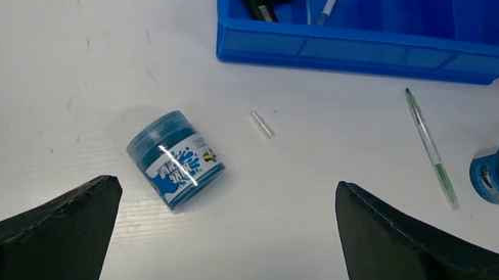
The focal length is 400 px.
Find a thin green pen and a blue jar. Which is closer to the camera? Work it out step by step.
Thin green pen: at (431, 148), depth: about 45.1 cm
Blue jar: at (170, 151), depth: about 34.7 cm
Depths: 34.7 < 45.1
Closer: blue jar
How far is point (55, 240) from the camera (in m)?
0.102
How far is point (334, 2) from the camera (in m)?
0.468
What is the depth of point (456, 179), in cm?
44.7
